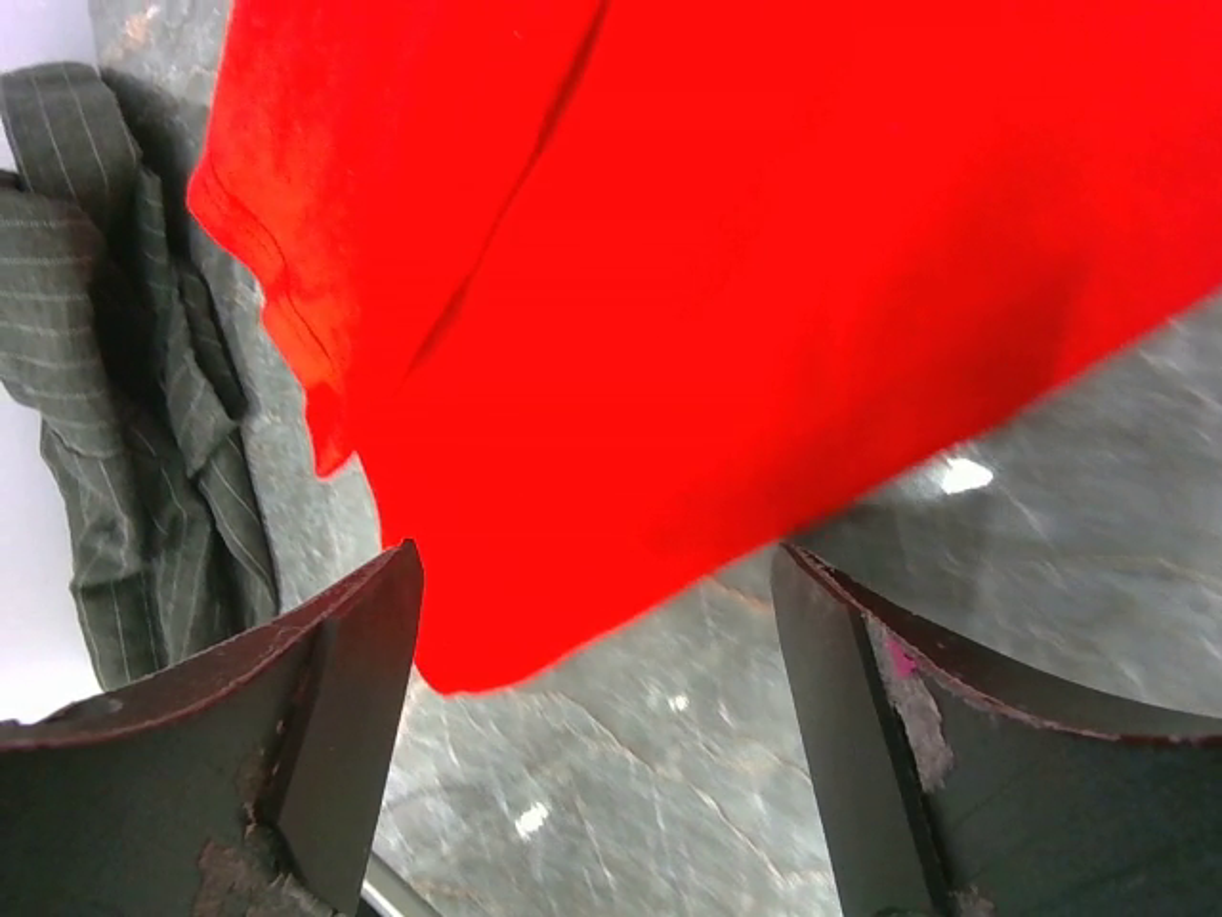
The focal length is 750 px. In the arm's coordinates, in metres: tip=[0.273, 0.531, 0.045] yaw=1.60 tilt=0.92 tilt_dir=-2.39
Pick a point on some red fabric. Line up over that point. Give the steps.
Red fabric: at (634, 277)
Spot straight below the gripper: (666, 536)
Offset right in the image ≈ -0.006 m
Offset up in the image ≈ 0.056 m
Image right, in the arm's axes = (cos(yaw), sin(yaw)) = (cos(1.60), sin(1.60)) = (-0.029, 1.000)
Image up, in the arm's axes = (-sin(yaw), cos(yaw)) = (-1.000, -0.029)
Move = offset right * image right + offset up * image up = -0.006 * (-0.029, 1.000) + 0.056 * (-1.000, -0.029) = (-0.056, -0.008) m
New position = tip + move = (0.273, 0.531) + (-0.056, -0.008) = (0.217, 0.523) m
Distance to move = sqrt((-0.056)^2 + (-0.008)^2) = 0.057 m
Lined up to begin with (within 0.02 m)? 0.057 >= 0.02, so no
